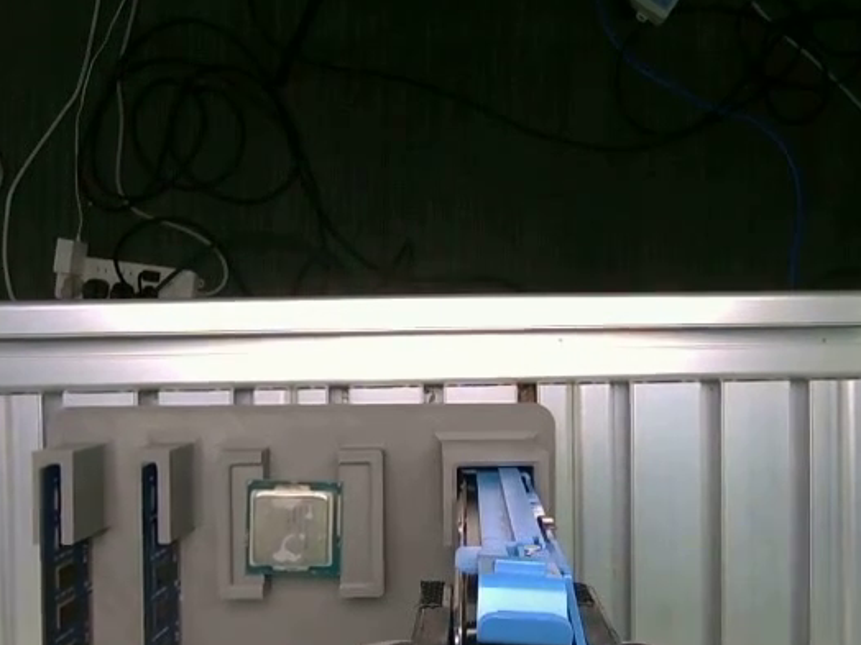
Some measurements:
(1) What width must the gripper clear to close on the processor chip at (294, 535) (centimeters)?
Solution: The processor chip at (294, 535): about 3.4 cm.
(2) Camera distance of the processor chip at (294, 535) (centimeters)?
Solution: Estimated at 25.5 cm.
